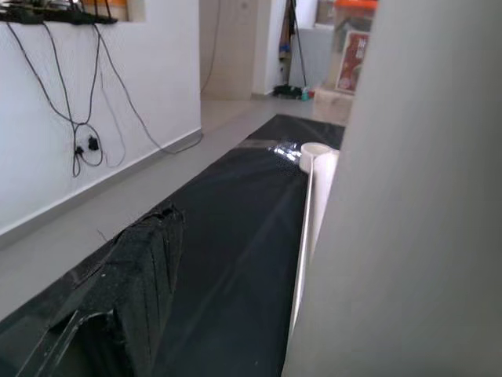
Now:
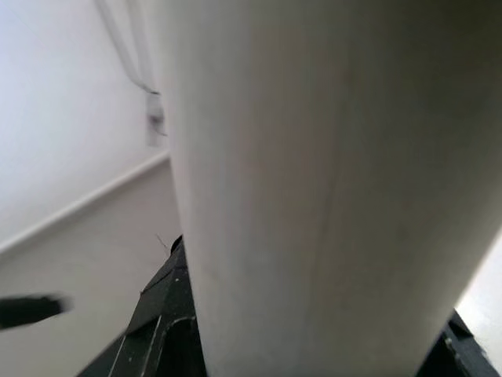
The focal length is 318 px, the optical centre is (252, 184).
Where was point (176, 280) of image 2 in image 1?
on the gripper
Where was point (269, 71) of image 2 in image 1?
out of view
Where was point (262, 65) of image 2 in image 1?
out of view
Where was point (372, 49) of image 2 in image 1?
out of view
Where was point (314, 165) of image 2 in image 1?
out of view
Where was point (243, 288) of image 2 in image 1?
out of view
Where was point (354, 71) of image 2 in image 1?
out of view
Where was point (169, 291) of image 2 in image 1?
on the gripper
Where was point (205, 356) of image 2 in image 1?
out of view
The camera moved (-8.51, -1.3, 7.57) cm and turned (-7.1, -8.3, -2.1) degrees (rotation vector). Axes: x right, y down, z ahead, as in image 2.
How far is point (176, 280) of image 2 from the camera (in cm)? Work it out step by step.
Match in image 1: it moves with the camera, so can't triangulate
Estimated depth ~ 7.0 cm
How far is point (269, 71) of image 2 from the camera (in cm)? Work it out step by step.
Match in image 1: out of view, so can't triangulate
Estimated depth ~ 4.3 cm
